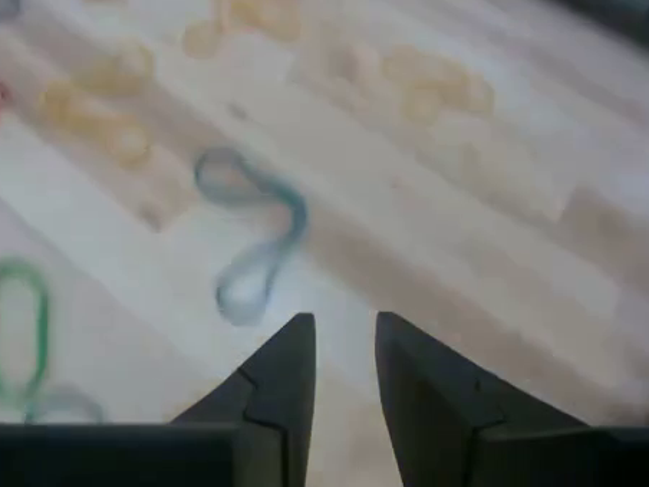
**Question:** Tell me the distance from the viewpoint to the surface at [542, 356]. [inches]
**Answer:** 10.6 inches

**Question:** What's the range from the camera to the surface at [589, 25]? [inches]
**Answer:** 17.1 inches

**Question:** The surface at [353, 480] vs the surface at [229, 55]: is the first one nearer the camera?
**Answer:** yep

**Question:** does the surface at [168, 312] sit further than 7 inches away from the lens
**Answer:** yep

